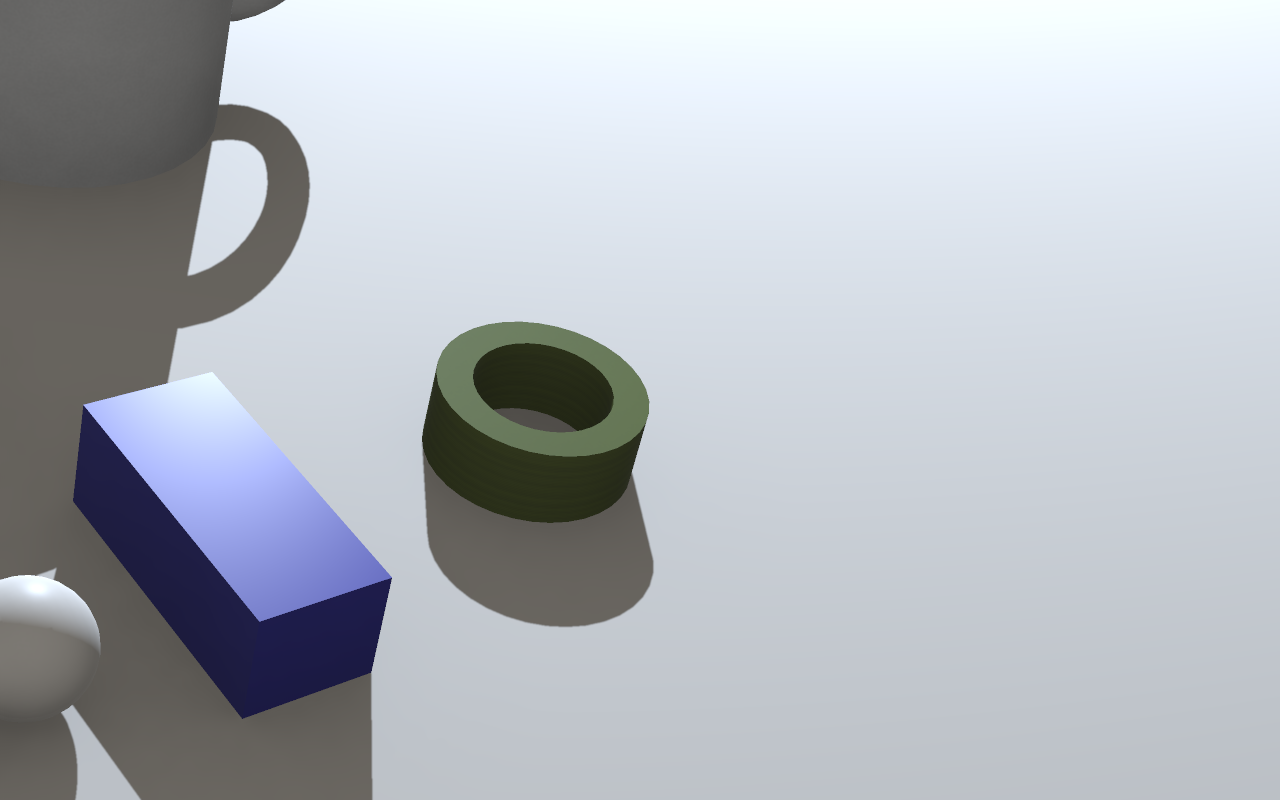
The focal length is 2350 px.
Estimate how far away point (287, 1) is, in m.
0.673
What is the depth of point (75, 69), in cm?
55.5
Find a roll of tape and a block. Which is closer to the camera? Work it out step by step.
Roll of tape: at (527, 457), depth ≈ 50.4 cm
Block: at (230, 542), depth ≈ 44.9 cm
Compare the depths: 44.9 < 50.4
Closer: block
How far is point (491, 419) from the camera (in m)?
0.509
